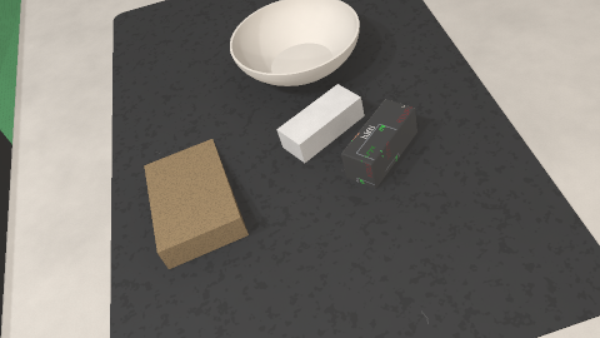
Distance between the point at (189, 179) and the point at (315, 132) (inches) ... 4.0
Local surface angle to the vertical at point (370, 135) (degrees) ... 90
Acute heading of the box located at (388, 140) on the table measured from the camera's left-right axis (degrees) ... 54
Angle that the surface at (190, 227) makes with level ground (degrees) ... 10
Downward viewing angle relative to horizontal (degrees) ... 46
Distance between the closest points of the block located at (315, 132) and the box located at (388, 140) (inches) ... 0.9
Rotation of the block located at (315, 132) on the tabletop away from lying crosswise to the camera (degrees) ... 41
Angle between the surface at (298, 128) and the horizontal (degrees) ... 0
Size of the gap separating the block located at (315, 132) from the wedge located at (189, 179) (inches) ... 1.9
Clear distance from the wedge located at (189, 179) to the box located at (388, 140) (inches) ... 3.1
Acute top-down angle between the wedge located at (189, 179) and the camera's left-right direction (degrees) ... 70
